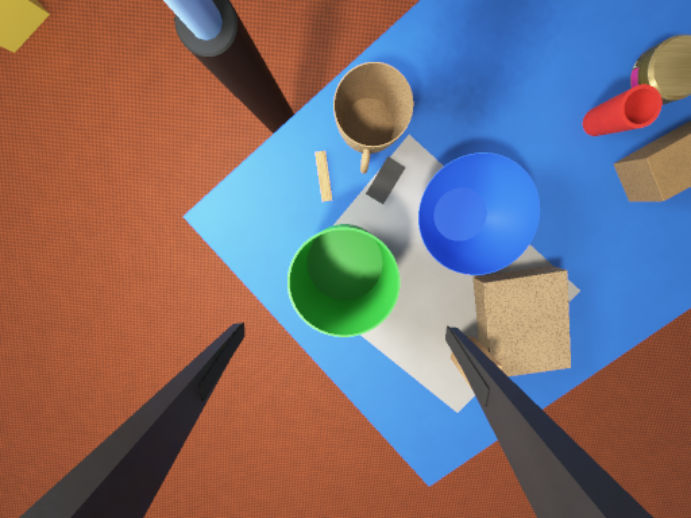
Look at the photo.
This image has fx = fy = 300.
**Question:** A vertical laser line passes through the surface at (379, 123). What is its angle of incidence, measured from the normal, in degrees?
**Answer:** 0

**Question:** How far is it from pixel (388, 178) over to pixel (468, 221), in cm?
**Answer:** 14.8

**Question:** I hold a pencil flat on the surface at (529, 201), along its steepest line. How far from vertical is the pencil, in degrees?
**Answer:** 21

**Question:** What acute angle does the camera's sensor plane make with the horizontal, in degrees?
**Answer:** 10

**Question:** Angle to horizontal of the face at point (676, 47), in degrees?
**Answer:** 1

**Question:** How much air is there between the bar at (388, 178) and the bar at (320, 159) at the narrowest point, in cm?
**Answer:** 5.4

